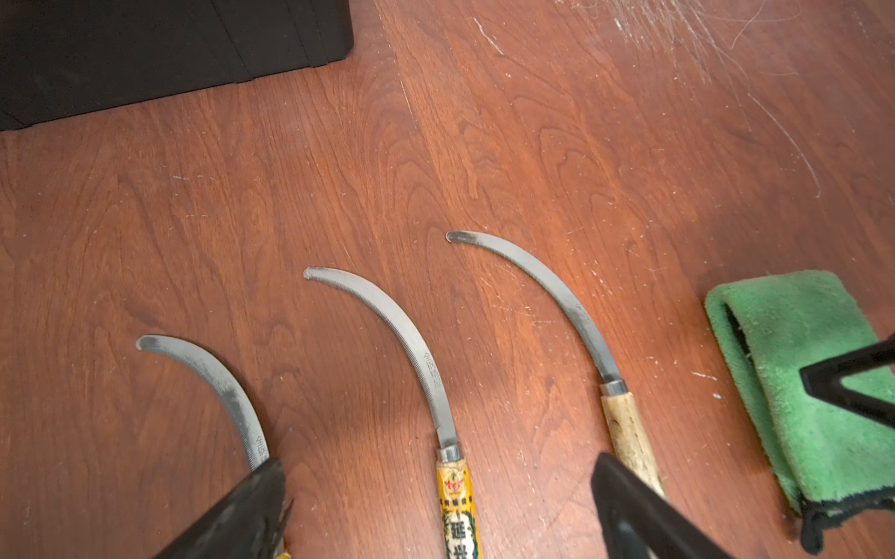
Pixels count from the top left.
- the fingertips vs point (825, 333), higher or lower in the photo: Lower
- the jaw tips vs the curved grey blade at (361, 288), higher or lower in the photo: Lower
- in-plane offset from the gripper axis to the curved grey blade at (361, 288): Left: 2.4in, down: 0.8in
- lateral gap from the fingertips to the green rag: Right: 9.6in
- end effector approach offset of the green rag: 4.9in
